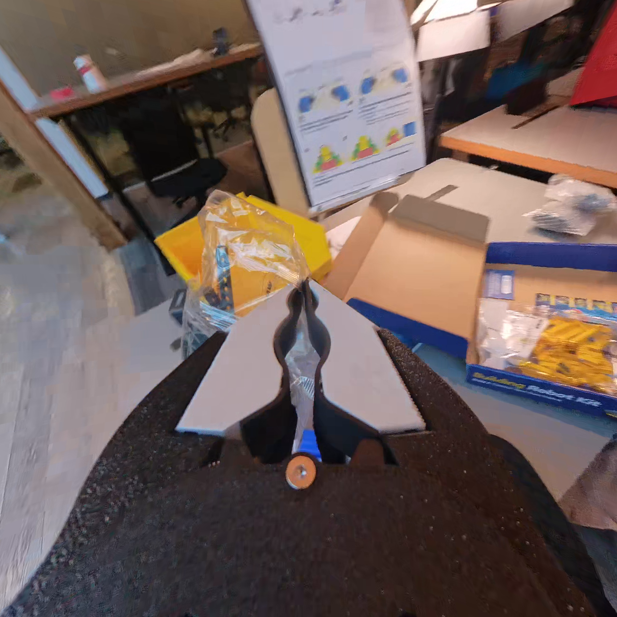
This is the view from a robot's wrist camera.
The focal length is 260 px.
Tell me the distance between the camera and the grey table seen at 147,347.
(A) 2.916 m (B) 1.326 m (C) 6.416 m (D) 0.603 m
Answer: (D) 0.603 m
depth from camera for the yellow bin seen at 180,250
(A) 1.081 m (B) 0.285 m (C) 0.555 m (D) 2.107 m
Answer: (C) 0.555 m
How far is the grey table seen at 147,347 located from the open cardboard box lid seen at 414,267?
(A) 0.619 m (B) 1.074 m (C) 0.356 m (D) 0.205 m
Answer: (A) 0.619 m
